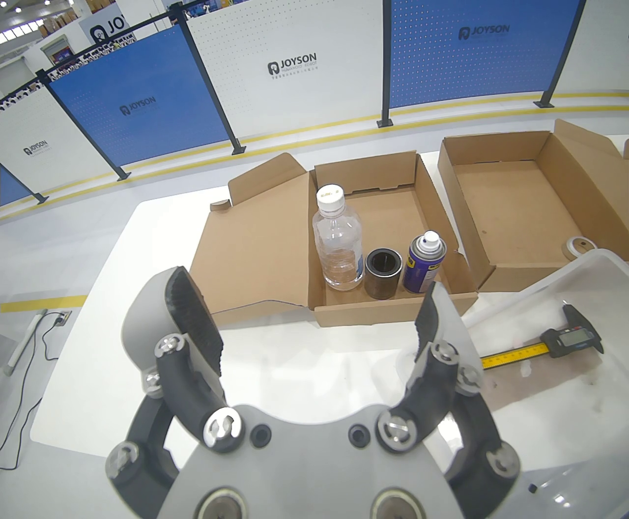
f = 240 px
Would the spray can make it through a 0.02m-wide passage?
nope

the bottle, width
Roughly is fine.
0.06m

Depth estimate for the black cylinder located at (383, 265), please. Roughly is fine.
0.34m

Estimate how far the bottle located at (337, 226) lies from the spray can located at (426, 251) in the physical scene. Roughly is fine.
0.11m

